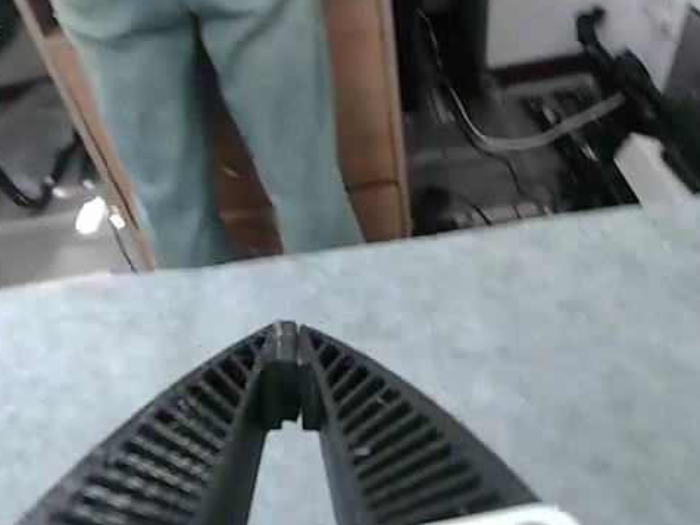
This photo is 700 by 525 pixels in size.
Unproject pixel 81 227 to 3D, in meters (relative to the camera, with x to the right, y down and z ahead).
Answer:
(-0.625, -0.082, 1.541)

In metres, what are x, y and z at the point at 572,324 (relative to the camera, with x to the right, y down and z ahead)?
(0.119, 0.033, 0.366)

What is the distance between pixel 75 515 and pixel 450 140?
1548mm

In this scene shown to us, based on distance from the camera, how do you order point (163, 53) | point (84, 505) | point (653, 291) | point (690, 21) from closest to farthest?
point (84, 505), point (653, 291), point (163, 53), point (690, 21)

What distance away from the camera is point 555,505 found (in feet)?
0.991

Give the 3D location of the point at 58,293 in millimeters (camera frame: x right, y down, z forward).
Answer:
(-186, 20, 424)

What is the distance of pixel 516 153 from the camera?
1.515 meters

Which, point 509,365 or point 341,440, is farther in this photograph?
point 509,365

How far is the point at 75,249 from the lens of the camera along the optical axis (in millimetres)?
1494

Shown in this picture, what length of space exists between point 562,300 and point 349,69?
2.425 ft

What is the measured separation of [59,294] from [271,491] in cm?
20.0

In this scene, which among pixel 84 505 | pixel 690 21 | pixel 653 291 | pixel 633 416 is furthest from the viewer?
pixel 690 21

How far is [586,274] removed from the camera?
0.387 m

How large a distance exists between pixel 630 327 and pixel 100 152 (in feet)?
3.052

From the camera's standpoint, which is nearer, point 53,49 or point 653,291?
point 653,291

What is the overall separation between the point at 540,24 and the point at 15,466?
1.602m

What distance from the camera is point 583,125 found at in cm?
153.7

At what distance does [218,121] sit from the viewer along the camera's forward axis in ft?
3.453

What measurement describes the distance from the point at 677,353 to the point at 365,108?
802mm

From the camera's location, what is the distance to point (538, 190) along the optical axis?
1422mm

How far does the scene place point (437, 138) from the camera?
158.1 centimetres

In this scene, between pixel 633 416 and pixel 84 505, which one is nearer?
pixel 84 505

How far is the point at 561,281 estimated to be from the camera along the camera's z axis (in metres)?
0.386
